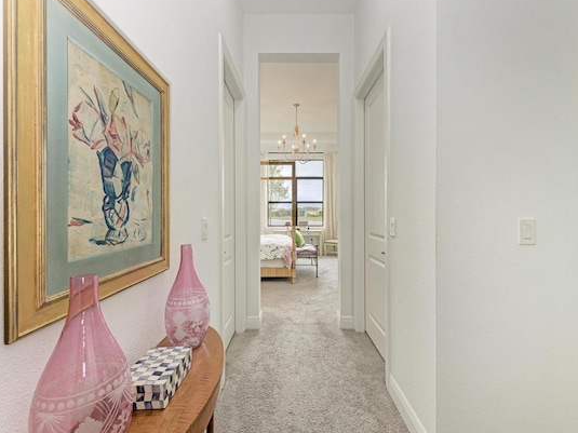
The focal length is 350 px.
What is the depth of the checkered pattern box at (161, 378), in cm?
90.9
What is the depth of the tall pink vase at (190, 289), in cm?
120.7
